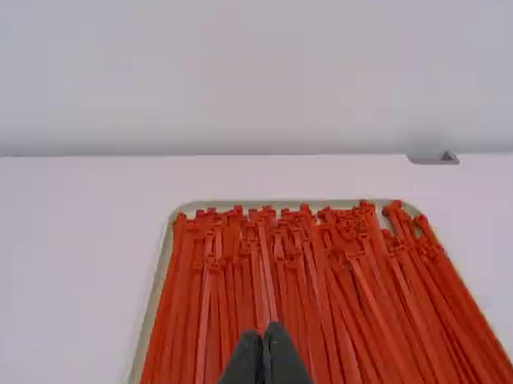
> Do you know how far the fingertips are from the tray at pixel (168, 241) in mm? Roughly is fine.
It measures 320 millimeters.
